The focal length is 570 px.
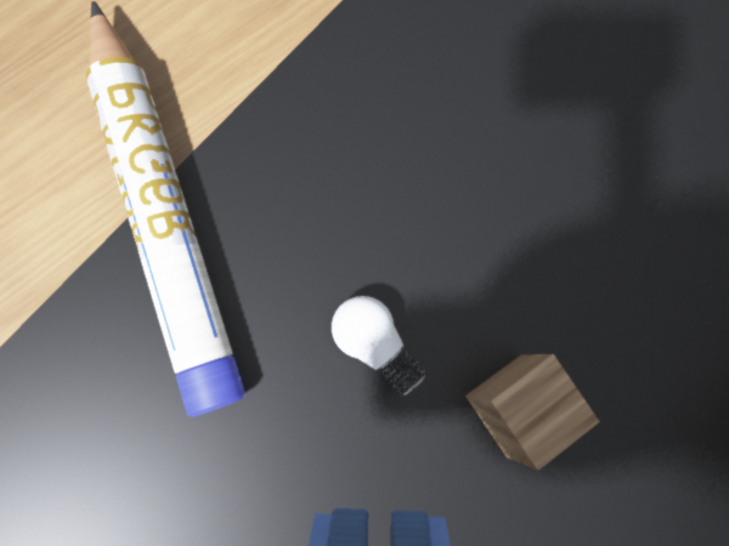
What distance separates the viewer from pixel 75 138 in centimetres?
19.3

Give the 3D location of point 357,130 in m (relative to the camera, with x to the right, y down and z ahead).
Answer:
(-0.002, -0.051, 0.206)

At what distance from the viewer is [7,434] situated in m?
0.175

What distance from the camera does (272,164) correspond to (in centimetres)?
20.0

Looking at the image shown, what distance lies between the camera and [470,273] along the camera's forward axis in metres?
0.203

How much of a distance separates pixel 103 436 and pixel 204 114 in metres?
0.111

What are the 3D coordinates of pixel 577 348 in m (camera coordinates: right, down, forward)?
(0.076, 0.027, 0.204)

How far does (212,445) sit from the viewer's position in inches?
7.19

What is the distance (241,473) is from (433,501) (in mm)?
63

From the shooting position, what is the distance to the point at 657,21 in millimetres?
230

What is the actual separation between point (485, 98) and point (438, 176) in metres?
0.036

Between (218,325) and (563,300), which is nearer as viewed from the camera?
(218,325)

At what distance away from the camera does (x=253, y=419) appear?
186 mm

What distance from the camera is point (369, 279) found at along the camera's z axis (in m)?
0.198

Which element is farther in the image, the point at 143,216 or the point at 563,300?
the point at 563,300

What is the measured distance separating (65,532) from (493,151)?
18.9 cm

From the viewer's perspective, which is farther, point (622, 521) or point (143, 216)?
point (622, 521)
